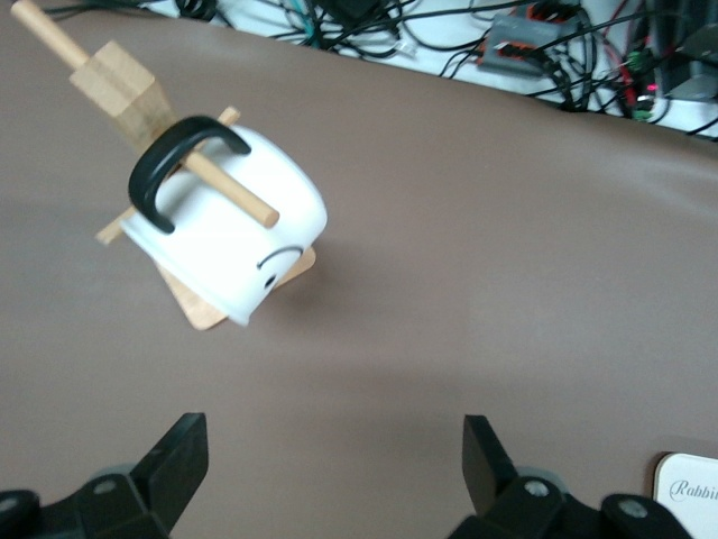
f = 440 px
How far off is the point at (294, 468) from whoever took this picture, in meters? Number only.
0.496
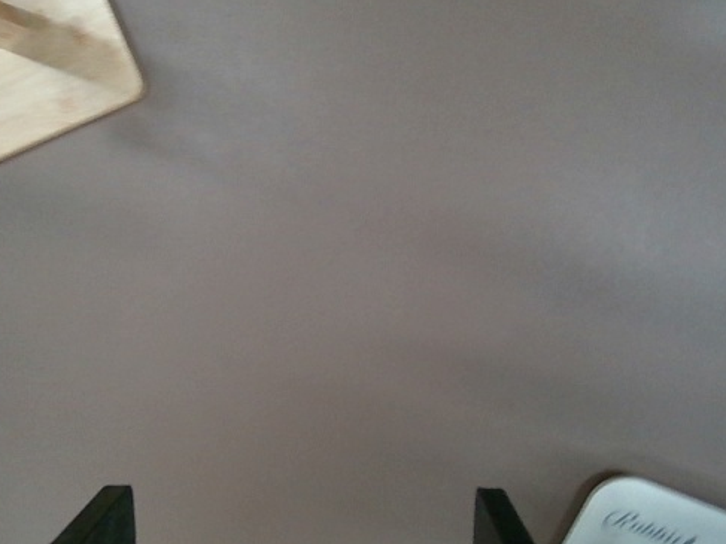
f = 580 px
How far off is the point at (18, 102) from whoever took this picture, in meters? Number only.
0.455
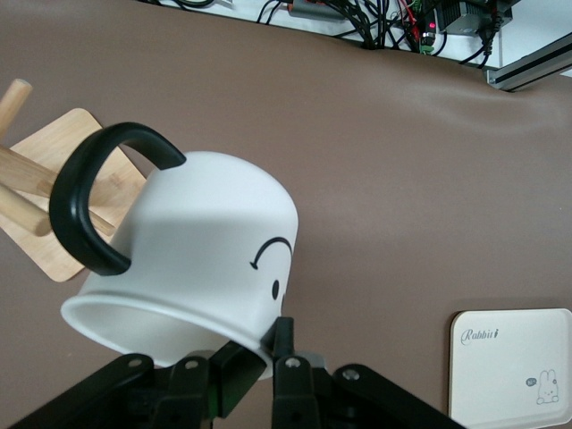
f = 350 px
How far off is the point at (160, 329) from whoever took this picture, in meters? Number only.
0.183
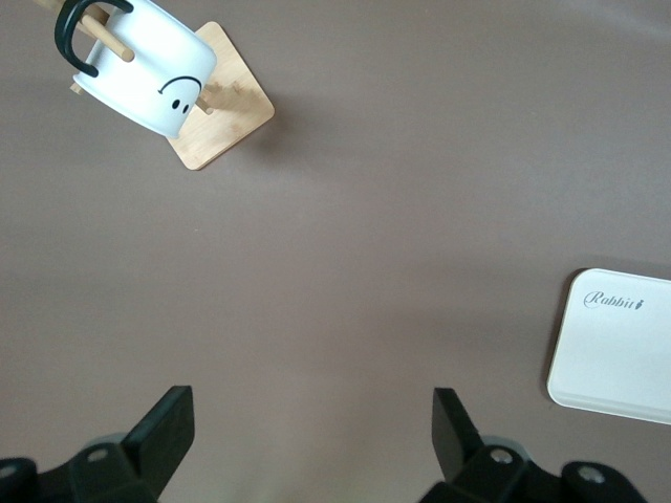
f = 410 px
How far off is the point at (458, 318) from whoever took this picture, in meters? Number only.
0.631
